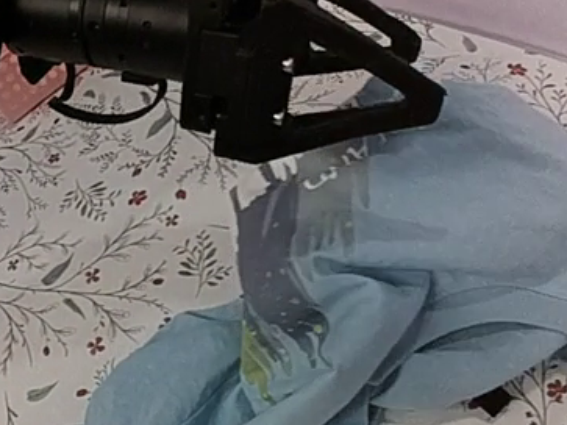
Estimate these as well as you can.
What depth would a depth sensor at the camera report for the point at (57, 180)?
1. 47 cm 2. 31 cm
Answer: 1
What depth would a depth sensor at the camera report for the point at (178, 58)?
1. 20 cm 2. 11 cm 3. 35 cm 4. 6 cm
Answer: 1
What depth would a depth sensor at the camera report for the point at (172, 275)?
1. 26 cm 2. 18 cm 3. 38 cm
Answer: 3
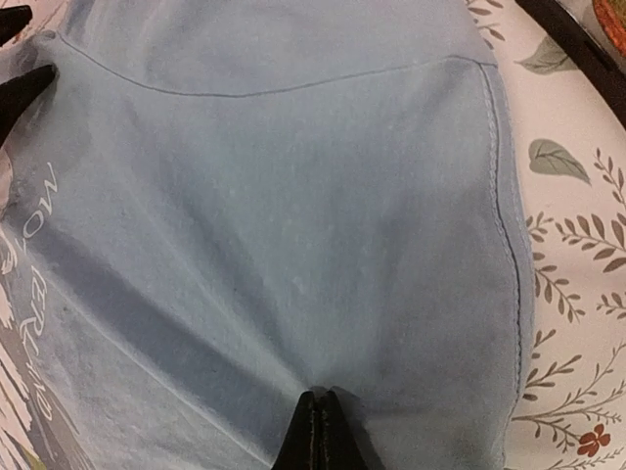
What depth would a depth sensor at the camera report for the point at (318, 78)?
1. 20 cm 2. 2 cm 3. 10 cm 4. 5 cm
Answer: 3
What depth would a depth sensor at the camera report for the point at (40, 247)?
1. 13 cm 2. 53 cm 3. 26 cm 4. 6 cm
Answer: 1
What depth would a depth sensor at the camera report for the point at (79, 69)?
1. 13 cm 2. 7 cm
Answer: 1
